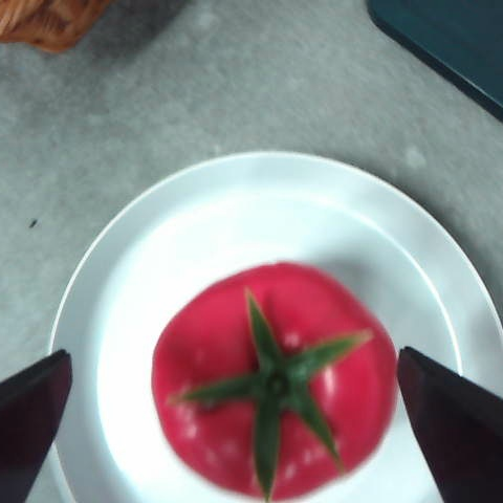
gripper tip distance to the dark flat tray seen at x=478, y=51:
170 mm.
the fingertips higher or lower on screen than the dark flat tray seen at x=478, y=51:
Lower.
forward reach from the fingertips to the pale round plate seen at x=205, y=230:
102 mm.
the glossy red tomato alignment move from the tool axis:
10 mm right and 13 mm down.
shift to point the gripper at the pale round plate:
14 mm left and 2 mm up.
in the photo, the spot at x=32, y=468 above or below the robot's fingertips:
Below.
